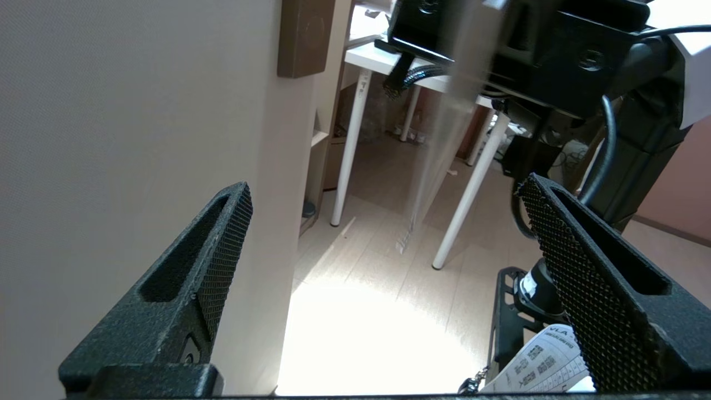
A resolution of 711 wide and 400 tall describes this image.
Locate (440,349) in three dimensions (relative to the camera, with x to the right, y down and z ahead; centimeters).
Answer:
(26.4, 47.6, 120.8)

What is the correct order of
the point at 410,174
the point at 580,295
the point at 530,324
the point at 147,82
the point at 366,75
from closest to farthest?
1. the point at 580,295
2. the point at 147,82
3. the point at 530,324
4. the point at 366,75
5. the point at 410,174

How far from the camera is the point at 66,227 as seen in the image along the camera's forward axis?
0.934 ft

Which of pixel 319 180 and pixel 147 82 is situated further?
pixel 319 180

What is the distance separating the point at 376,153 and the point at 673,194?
175.2 centimetres

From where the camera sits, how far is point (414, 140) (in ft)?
8.034

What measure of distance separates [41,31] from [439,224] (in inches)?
65.17

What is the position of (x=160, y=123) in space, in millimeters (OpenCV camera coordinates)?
(-176, -73, 315)

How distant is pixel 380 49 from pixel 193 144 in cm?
102.9

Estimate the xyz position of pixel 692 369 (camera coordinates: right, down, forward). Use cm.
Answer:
(5.7, 2.8, 6.3)

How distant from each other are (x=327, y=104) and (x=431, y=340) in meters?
0.878

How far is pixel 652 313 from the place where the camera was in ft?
0.234

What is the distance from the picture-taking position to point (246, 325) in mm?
654

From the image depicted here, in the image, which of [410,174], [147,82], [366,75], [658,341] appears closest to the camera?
[658,341]

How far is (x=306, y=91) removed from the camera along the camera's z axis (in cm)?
47.8

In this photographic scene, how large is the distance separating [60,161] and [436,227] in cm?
158.5

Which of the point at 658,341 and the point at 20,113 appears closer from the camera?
the point at 658,341

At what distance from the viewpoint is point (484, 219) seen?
187.2 cm

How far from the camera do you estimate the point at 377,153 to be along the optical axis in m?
2.184

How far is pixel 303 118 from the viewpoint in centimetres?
50.1

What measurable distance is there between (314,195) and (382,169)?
65.9 cm

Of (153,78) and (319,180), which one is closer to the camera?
(153,78)

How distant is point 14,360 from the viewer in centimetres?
29.5
